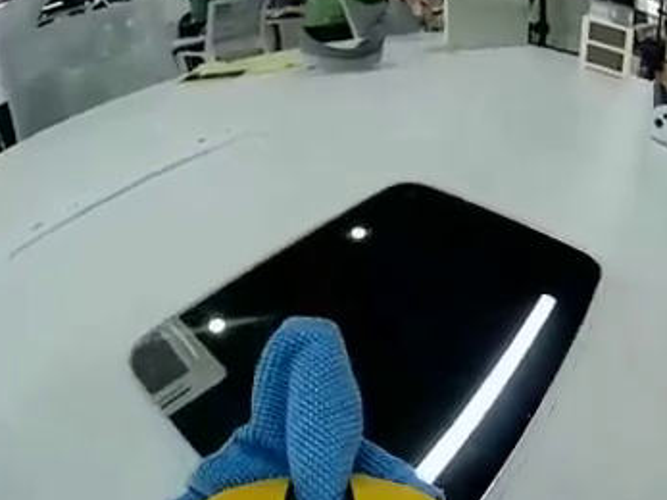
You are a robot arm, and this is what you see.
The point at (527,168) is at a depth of 34 cm.
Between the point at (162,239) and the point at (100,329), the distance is 9 cm.
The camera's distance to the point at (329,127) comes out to 43 cm.
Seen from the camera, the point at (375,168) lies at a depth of 33 cm.
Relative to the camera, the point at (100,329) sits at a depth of 19 cm.
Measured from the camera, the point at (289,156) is 37 cm away.
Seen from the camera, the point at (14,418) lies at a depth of 14 cm.
